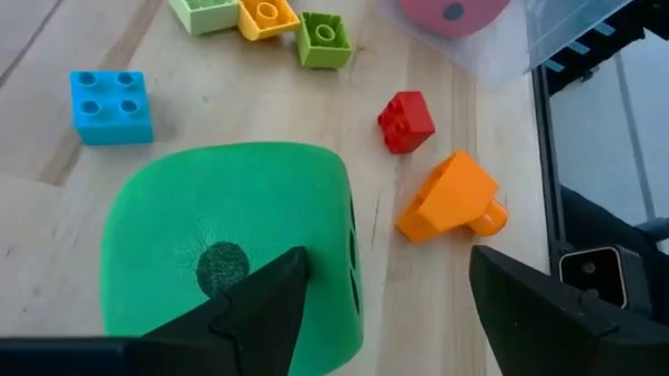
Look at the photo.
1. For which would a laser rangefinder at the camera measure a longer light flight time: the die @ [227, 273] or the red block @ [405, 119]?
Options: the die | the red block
the red block
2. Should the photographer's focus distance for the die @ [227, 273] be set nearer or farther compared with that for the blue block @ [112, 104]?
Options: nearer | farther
nearer
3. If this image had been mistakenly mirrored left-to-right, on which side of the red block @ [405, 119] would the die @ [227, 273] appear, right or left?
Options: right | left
right
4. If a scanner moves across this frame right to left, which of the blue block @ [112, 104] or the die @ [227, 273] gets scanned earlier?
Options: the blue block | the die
the die
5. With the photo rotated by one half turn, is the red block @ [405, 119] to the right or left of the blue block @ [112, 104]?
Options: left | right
left
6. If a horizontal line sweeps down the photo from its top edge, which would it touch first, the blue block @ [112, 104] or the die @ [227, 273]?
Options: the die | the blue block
the blue block
